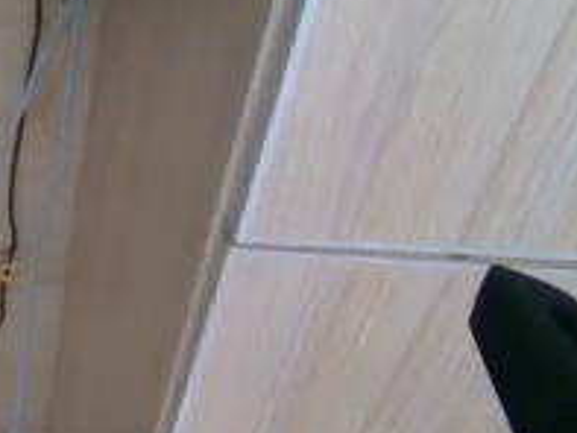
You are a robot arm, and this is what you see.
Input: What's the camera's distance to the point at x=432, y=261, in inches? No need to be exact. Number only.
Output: 17
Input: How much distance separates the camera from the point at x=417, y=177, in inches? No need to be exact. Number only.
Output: 16
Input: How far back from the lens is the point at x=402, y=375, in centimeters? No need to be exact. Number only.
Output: 48
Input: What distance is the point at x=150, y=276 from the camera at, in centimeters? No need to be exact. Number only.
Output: 54
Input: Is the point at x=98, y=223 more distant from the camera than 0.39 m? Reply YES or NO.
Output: YES
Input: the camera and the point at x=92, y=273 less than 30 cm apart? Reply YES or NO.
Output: NO
